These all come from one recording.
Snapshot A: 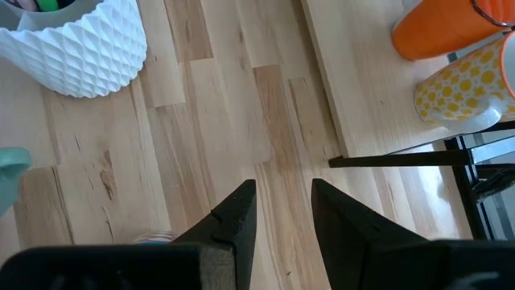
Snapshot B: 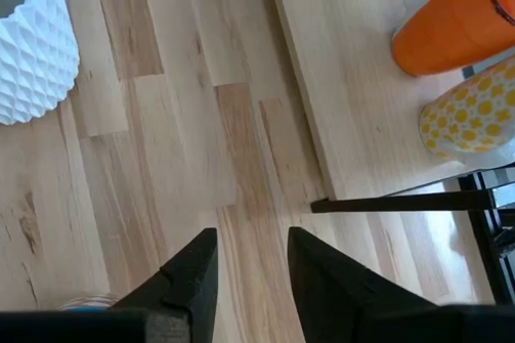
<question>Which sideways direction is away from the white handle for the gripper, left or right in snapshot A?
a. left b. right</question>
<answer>a</answer>
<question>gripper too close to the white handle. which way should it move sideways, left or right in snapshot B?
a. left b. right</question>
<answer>a</answer>
